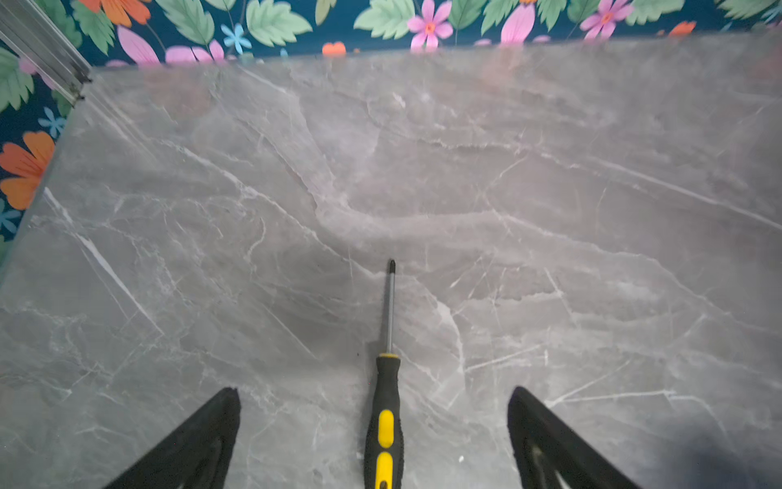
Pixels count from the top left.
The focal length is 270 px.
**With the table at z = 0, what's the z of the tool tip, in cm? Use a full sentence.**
The tool tip's height over the table is 12.1 centimetres.

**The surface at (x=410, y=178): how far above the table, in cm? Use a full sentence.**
Relative to the table, the height of the surface at (x=410, y=178) is 0.0 centimetres.

